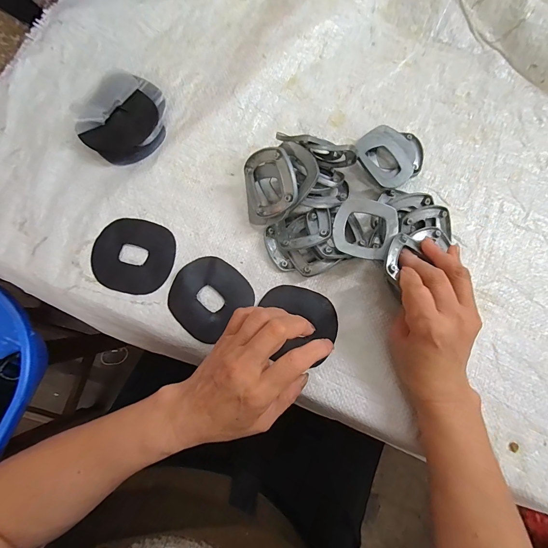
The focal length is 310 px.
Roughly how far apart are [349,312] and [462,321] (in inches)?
4.02

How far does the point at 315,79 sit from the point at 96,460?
1.440 feet

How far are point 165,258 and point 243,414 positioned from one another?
0.174 m

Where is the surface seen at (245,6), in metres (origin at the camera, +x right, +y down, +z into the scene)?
(-0.036, -0.336, 0.396)

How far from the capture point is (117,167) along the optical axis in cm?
34.6

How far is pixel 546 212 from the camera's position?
34.7 cm

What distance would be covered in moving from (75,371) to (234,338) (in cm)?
74.8

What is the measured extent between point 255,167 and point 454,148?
0.234 meters

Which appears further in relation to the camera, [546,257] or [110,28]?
[110,28]

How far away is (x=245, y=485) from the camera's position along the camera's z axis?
35.2cm

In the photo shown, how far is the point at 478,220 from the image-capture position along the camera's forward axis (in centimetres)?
34.5

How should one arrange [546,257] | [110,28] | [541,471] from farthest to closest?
[110,28] > [546,257] > [541,471]

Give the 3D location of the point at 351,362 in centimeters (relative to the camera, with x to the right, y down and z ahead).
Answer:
(7.7, 8.7, 31.0)

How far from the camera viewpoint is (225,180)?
349mm

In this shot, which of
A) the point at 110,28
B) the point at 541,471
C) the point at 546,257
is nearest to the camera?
the point at 541,471

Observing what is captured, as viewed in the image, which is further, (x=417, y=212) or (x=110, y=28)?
(x=110, y=28)

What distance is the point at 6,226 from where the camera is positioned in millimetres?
325

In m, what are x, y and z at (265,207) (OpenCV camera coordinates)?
(-0.009, -0.066, 0.315)

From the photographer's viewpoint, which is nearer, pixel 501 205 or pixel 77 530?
pixel 77 530

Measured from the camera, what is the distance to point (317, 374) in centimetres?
30.6

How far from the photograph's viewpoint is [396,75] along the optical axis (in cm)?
37.8

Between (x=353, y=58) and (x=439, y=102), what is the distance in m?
0.116

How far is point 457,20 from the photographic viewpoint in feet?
1.252
